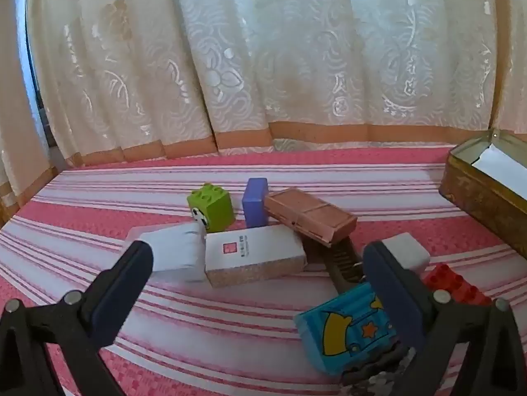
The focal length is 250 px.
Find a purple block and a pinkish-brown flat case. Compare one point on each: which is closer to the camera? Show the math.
Purple block: pixel (255, 201), depth ≈ 22.8 cm
Pinkish-brown flat case: pixel (312, 214), depth ≈ 19.4 cm
Compare the depths: 19.4 < 22.8
Closer: pinkish-brown flat case
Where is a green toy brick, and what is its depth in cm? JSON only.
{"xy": [211, 206], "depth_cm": 23.2}
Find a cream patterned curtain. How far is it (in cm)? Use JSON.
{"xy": [264, 12], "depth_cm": 31.6}
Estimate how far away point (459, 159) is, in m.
0.211
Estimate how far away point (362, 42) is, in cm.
31.3
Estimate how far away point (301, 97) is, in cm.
36.3
